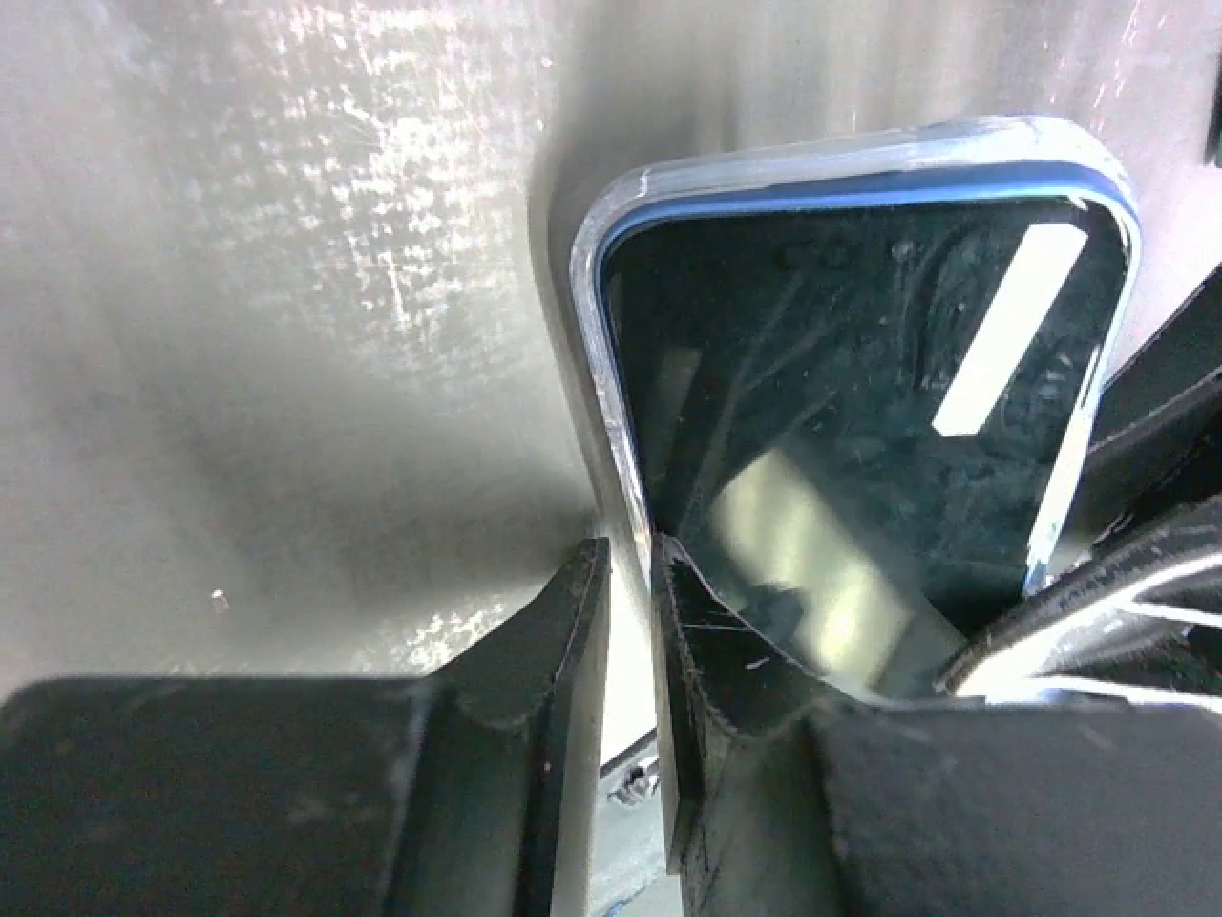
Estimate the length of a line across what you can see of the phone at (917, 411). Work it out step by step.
Physical size: about 7.7 cm
Edge pixels: (617, 454), (1101, 385)
Apparent size = sqrt((1101 - 617)^2 + (454 - 385)^2) = 489 px
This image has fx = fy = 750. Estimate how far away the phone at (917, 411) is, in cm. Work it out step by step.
Depth = focal length * physical size / apparent size = 750 * 7.7 / 489 = 11.8 cm
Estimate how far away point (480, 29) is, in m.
0.090
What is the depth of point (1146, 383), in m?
0.156
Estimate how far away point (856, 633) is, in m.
0.158
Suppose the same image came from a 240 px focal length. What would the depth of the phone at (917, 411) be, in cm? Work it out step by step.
Depth = focal length * physical size / apparent size = 240 * 7.7 / 489 = 3.8 cm
